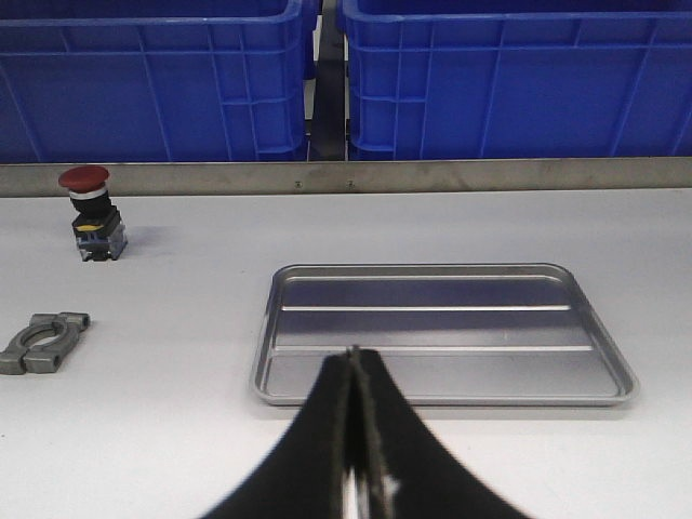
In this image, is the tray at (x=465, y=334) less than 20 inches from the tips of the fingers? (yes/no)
Yes.
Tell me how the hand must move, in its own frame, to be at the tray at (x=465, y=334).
Right: 3.2 inches; down: 4.5 inches; forward: 8.7 inches.
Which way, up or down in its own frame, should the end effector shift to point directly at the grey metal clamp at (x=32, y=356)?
Down.
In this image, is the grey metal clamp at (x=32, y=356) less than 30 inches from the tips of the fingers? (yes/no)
Yes.
